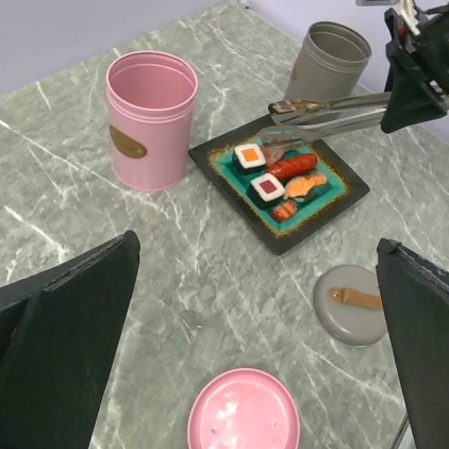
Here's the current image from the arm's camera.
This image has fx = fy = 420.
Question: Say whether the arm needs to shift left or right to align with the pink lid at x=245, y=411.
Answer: Hmm, left.

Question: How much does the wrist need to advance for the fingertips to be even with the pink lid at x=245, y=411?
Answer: About 2.2 centimeters along the axis.

